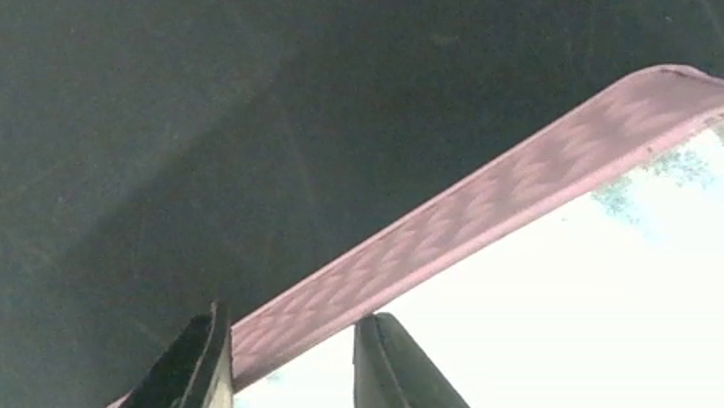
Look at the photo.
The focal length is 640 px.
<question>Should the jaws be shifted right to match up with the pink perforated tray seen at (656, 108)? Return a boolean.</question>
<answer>True</answer>
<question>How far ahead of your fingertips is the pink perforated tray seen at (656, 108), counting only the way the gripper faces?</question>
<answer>About 1.9 centimeters</answer>
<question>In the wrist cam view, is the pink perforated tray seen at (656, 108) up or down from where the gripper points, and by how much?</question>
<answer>3.1 centimeters up</answer>
